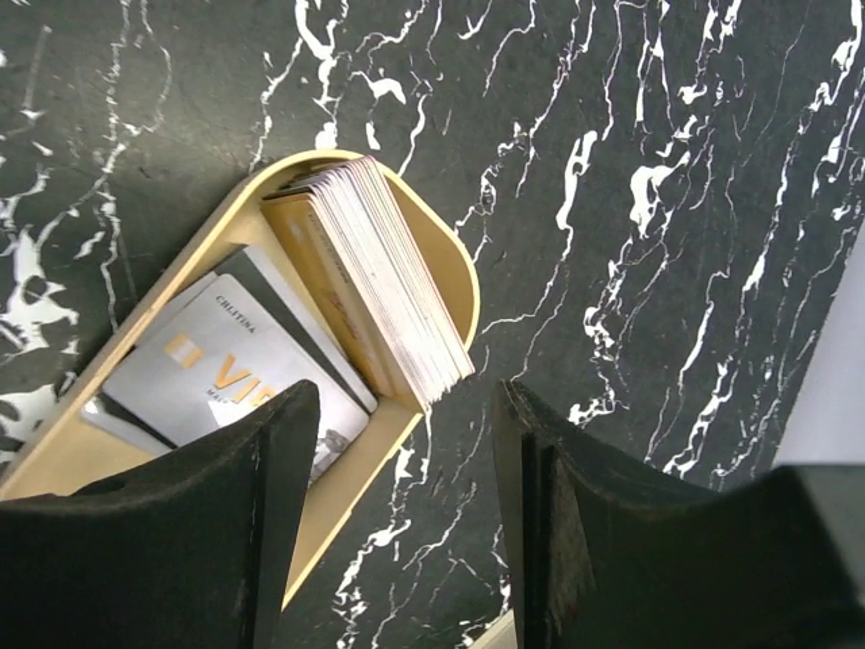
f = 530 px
To center on the oval tan tray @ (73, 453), the arm must translate left.
